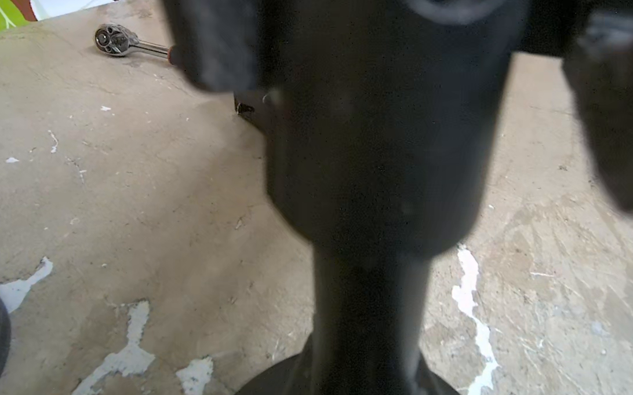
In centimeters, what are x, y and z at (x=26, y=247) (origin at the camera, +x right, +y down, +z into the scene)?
(-14.3, 2.1, 22.0)

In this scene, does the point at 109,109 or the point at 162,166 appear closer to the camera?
the point at 162,166

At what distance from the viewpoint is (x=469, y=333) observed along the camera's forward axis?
0.181 metres

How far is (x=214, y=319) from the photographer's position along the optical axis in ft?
0.619

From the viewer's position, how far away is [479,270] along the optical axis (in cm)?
20.6

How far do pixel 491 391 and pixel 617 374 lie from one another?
0.059 metres

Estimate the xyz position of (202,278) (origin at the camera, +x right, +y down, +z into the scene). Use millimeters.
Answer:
(-54, 35, 205)

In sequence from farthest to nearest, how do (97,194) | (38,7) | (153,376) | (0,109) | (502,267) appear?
(38,7) → (0,109) → (97,194) → (502,267) → (153,376)

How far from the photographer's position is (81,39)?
431mm

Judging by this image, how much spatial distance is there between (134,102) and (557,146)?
0.347m

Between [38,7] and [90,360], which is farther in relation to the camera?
[38,7]

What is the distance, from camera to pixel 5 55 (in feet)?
1.295

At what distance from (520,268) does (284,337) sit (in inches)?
5.00

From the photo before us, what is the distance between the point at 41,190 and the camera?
25.2 centimetres

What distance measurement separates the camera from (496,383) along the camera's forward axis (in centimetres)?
16.5

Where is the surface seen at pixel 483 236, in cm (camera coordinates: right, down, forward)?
(9.8, 2.1, 22.3)

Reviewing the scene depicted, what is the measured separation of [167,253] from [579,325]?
8.09 inches

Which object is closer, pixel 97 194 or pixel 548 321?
pixel 548 321

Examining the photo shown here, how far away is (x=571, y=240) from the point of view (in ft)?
0.724

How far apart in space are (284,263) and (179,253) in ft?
0.176

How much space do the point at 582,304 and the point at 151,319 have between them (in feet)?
0.670

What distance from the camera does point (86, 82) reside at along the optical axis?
35.6cm

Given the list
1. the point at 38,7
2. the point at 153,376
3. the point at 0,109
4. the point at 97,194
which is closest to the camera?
the point at 153,376
